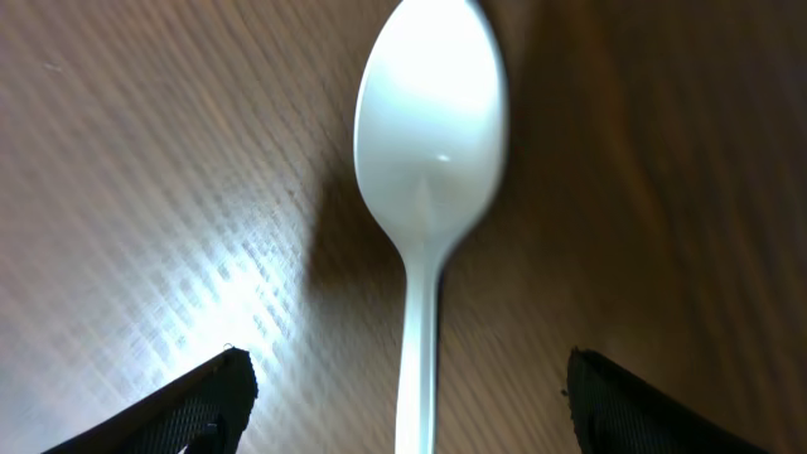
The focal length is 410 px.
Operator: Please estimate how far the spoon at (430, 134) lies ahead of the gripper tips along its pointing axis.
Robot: 1.6 in
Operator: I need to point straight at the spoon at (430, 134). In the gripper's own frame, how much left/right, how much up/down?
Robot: 0.3 in right, 1.8 in up
